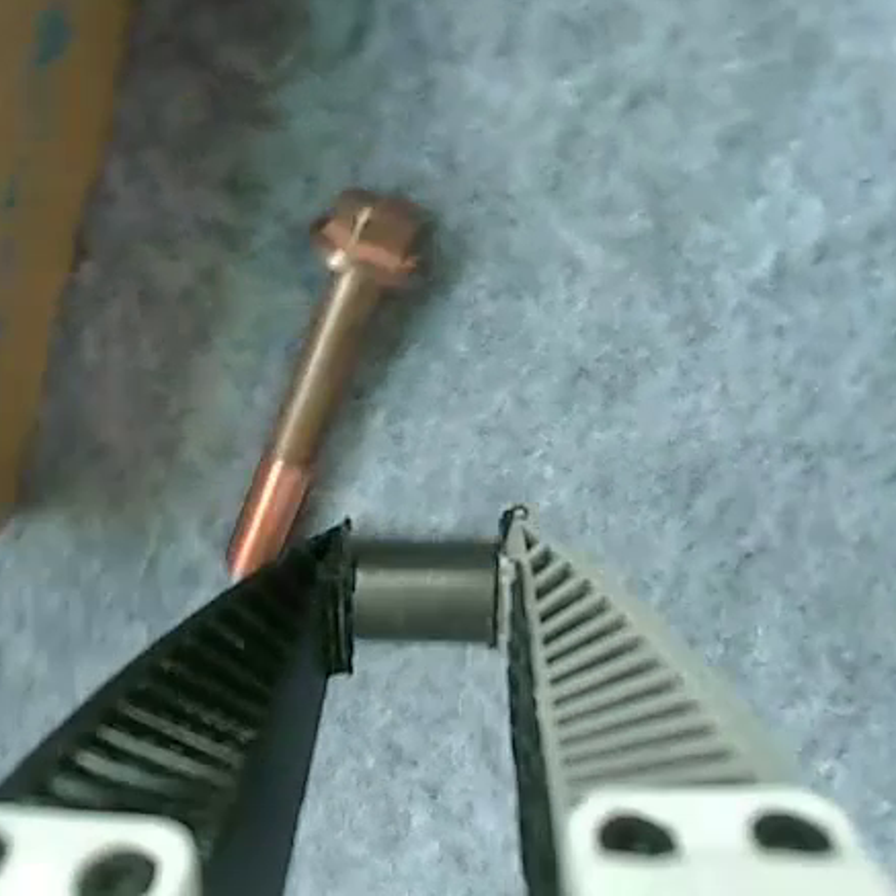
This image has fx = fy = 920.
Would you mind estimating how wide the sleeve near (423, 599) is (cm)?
1.3cm
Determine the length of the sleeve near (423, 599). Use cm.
1.9cm
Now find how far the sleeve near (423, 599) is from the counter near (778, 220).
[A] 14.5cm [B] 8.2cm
B
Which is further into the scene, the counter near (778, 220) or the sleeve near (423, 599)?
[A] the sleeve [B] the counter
B
